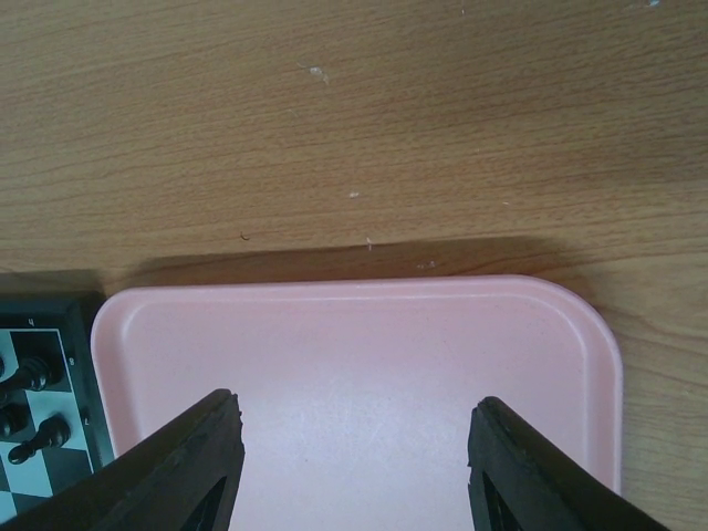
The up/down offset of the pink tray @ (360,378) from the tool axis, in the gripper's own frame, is 5 cm down.
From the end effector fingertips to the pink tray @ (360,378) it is 9 cm.
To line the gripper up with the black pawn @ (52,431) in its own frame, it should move 15 cm left and 10 cm down.
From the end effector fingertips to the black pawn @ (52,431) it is 20 cm.
